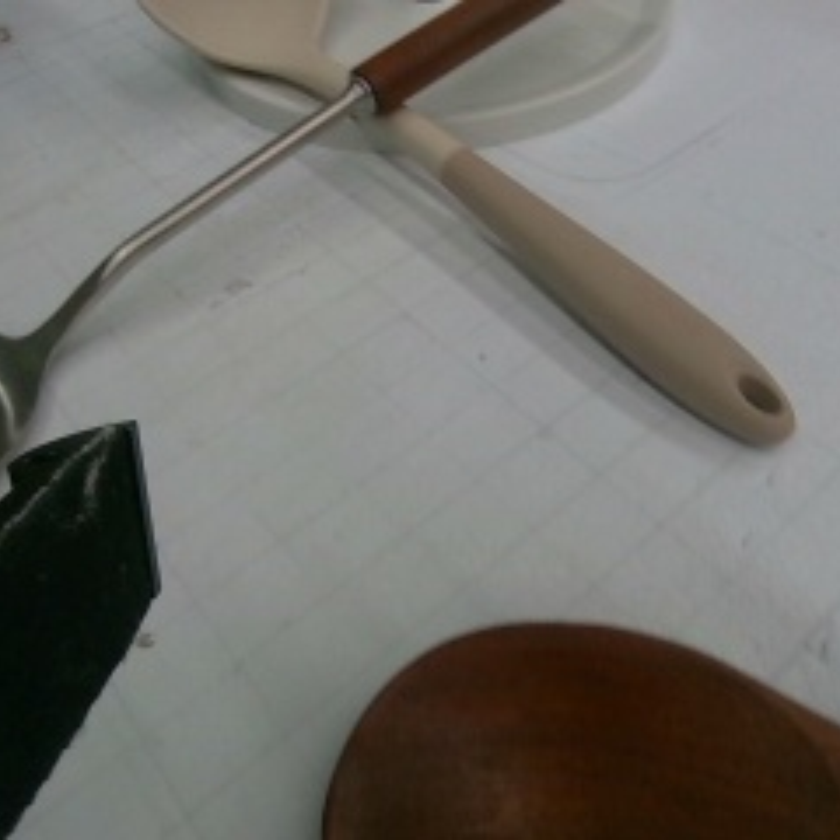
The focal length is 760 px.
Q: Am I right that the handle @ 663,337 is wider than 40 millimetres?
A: No.
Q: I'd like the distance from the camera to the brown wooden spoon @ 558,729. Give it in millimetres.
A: 144 millimetres.
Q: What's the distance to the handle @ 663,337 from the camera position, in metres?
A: 0.196 metres.
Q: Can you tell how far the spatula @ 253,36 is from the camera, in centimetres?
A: 30.3 centimetres.
